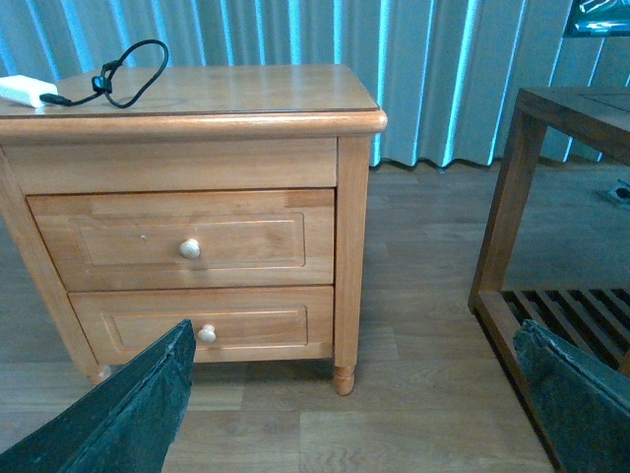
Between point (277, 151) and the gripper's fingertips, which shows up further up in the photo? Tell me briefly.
Point (277, 151) is further up in the photo.
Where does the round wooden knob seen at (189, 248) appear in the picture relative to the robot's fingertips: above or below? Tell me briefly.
The round wooden knob seen at (189, 248) appears above the robot's fingertips in the picture.
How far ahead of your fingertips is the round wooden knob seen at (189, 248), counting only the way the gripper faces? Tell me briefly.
344 millimetres.
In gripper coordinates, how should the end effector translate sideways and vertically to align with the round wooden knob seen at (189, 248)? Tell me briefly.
Shift 168 millimetres to the left and 184 millimetres down.
